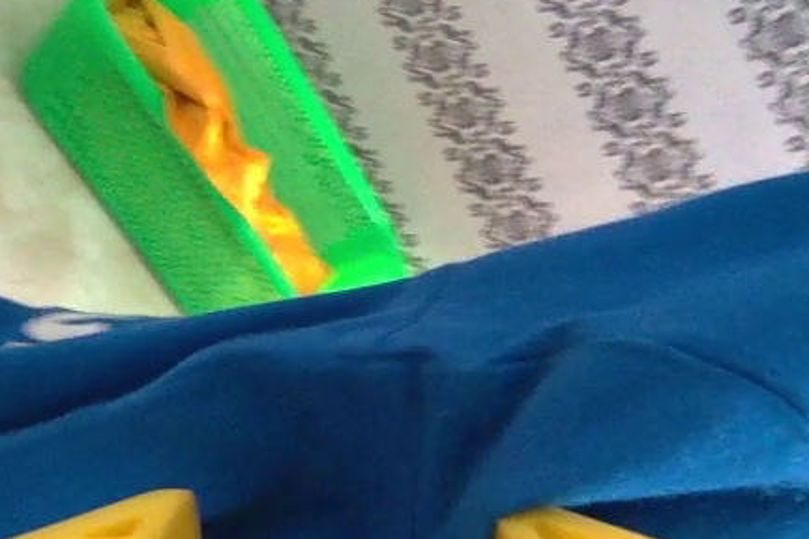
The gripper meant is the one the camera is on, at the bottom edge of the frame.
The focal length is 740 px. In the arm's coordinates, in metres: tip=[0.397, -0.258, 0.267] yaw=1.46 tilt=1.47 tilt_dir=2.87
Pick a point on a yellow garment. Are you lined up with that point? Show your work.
Yellow garment: pixel (212, 126)
Spot straight below the gripper: (336, 531)
Offset right in the image ≈ 0.052 m (as if seen from straight overhead; perspective puts the point's pixel left of the landing spot)
Offset up in the image ≈ 0.322 m
Image right, in the arm's axes = (cos(yaw), sin(yaw)) = (cos(1.46), sin(1.46)) = (0.111, 0.994)
Image up, in the arm's axes = (-sin(yaw), cos(yaw)) = (-0.994, 0.111)
Move = offset right × image right + offset up × image up = 0.052 × (0.111, 0.994) + 0.322 × (-0.994, 0.111) = (-0.314, 0.087) m
New position = tip + move = (0.397, -0.258) + (-0.314, 0.087) = (0.083, -0.171) m
Length of the move = √((-0.314)² + 0.087²) = 0.326 m
Lined up (within 0.02 m)? 0.326 ≥ 0.02, so no
